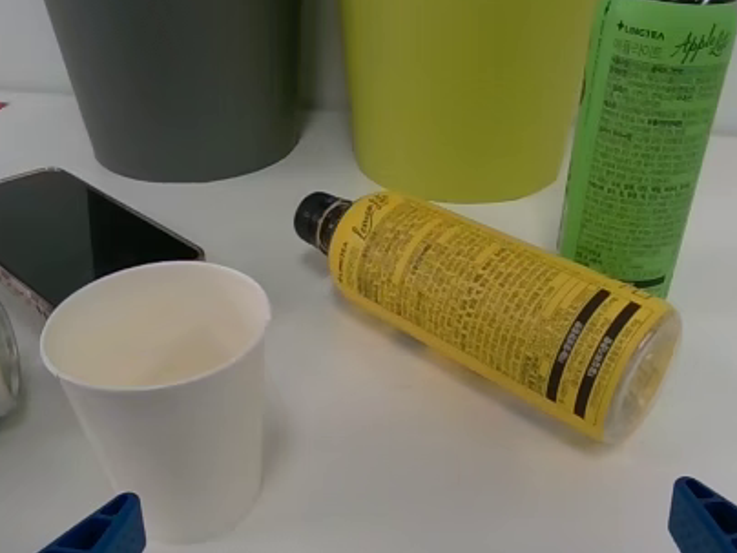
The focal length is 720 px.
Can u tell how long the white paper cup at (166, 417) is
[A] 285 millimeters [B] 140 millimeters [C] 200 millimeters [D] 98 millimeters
[D] 98 millimeters
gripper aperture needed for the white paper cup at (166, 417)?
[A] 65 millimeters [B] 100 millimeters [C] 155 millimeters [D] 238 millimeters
[A] 65 millimeters
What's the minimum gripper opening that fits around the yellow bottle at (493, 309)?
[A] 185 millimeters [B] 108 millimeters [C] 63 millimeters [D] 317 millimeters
[C] 63 millimeters
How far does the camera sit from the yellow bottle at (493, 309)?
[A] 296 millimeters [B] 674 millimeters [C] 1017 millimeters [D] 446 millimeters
[A] 296 millimeters
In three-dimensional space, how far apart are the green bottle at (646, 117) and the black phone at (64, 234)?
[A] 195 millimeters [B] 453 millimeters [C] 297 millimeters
[C] 297 millimeters
